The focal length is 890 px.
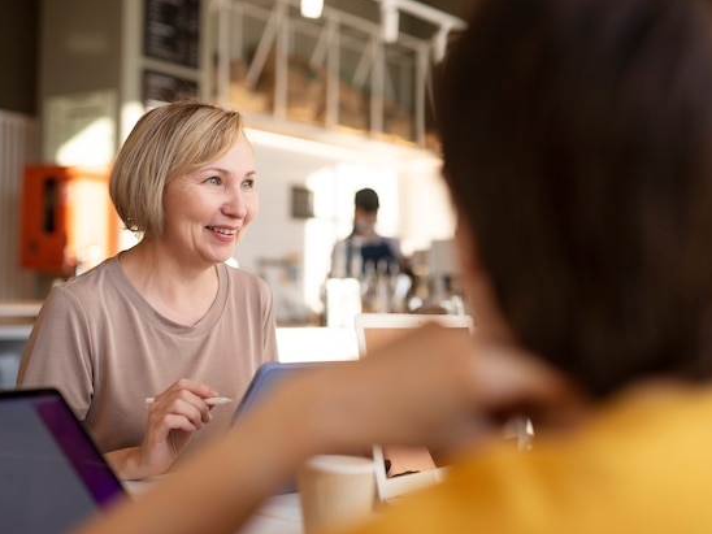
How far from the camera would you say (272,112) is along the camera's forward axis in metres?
7.12

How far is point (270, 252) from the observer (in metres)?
7.48

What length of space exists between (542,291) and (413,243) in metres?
8.85

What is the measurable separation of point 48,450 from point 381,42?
827 centimetres

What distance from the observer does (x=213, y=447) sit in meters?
0.43

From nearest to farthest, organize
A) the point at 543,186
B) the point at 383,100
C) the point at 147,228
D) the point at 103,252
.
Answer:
the point at 543,186 < the point at 147,228 < the point at 103,252 < the point at 383,100

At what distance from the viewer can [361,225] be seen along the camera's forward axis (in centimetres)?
592

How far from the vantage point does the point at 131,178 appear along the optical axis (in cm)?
188

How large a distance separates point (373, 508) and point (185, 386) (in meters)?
0.41

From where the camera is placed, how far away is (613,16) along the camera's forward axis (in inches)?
15.7

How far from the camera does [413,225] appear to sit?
9.24 meters

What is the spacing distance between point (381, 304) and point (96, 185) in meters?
2.72

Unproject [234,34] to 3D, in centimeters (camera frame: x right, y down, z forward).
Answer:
(-101, -193, 737)

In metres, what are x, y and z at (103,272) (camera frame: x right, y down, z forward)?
(-0.52, 0.01, 1.81)

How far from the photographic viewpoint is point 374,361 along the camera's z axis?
0.42 m

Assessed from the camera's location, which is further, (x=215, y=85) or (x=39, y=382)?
(x=215, y=85)

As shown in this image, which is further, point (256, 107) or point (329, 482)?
point (256, 107)

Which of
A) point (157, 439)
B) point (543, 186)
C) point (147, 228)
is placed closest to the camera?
point (543, 186)

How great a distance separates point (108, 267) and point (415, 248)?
23.1ft

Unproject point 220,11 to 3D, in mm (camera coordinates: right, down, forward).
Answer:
(-1040, -1960, 6787)

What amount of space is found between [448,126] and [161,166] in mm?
1512

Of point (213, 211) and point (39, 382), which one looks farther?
point (213, 211)

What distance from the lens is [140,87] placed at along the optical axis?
19.2ft
